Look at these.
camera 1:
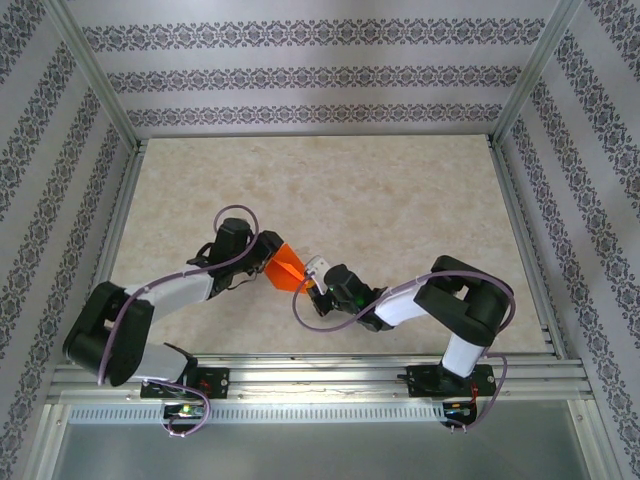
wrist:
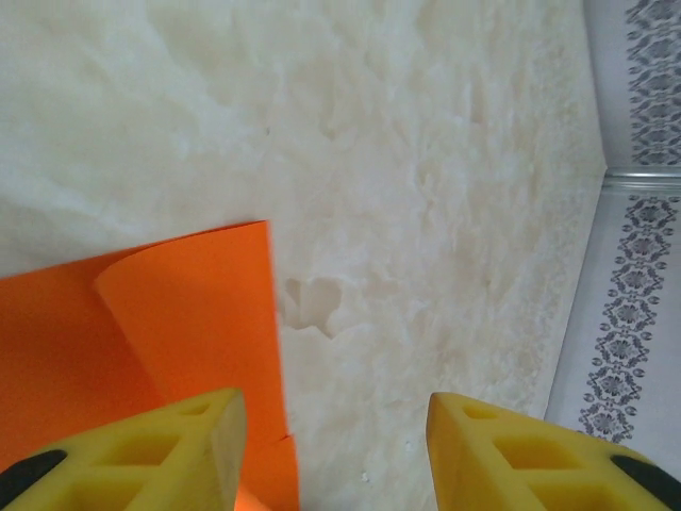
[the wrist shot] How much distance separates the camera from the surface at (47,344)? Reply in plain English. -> Approximately 4.5 in.
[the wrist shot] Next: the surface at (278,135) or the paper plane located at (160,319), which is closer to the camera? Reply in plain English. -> The paper plane located at (160,319) is closest.
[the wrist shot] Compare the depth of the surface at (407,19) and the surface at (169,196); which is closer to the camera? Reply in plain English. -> Going with the surface at (169,196).
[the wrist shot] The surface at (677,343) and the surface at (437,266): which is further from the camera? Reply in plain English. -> It would be the surface at (677,343).
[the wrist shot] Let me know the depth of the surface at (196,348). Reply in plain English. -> It's roughly 5.8 in from the lens.
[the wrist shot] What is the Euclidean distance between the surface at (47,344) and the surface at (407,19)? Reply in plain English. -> Roughly 8.4 in.
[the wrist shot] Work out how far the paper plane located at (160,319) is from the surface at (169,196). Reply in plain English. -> It's about 1.6 in.
